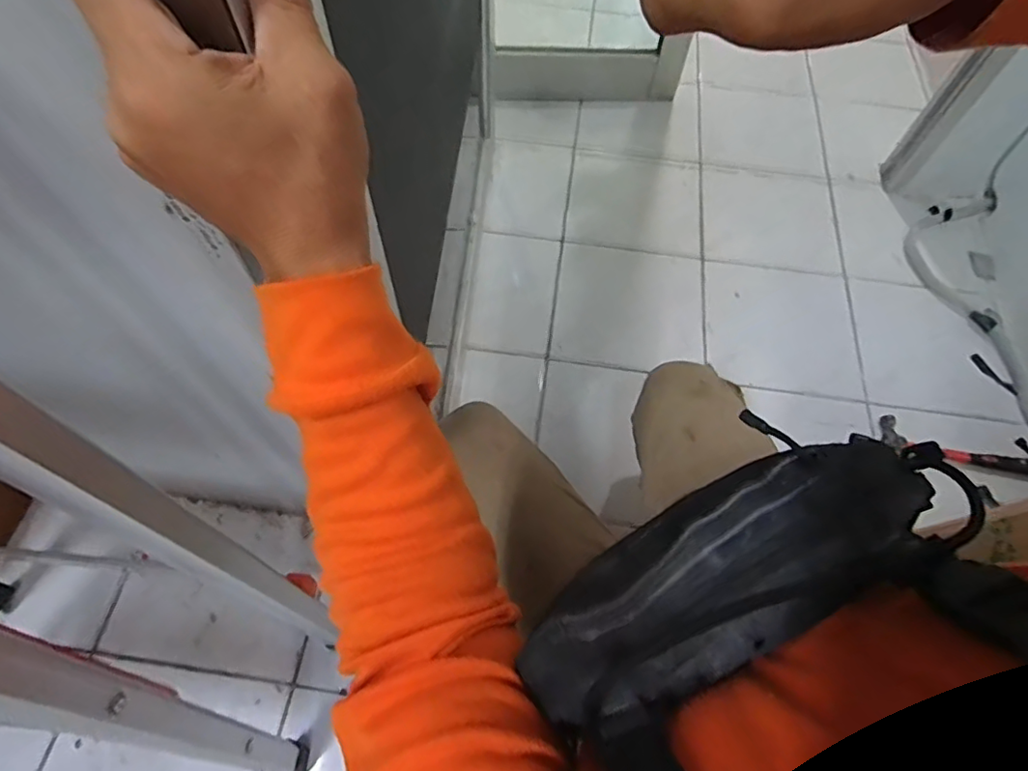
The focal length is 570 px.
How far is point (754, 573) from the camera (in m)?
0.269
